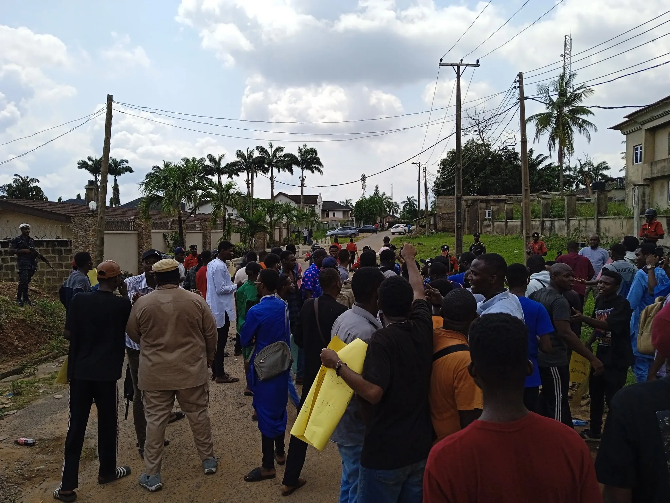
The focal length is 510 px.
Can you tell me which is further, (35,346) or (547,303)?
(35,346)

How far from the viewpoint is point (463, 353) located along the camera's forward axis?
8.76 feet

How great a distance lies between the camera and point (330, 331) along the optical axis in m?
4.27

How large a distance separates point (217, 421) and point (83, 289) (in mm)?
2139

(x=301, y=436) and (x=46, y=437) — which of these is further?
(x=46, y=437)

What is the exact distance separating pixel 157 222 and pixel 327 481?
25313 millimetres

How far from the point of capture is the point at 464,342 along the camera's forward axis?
2787 millimetres

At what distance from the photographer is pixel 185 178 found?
17953mm

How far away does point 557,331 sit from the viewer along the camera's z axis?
434cm

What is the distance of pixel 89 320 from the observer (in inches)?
170

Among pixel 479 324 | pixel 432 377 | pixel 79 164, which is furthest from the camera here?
pixel 79 164

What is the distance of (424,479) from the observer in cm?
167

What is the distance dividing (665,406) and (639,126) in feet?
108

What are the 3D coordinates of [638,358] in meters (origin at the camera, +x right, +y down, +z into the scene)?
(3.12, 1.10, 5.21)

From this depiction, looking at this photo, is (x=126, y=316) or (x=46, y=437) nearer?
(x=126, y=316)

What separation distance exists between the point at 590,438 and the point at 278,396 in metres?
3.20

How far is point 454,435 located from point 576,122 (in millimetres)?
39697

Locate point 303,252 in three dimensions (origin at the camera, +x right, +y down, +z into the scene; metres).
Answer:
(-2.36, 0.09, 37.81)

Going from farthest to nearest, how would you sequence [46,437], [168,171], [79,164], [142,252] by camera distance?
1. [79,164]
2. [142,252]
3. [168,171]
4. [46,437]

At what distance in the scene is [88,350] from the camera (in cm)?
432

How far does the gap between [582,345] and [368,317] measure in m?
2.17

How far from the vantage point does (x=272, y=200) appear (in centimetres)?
3444

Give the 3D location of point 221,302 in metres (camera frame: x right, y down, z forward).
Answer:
(-1.65, 0.75, 7.37)
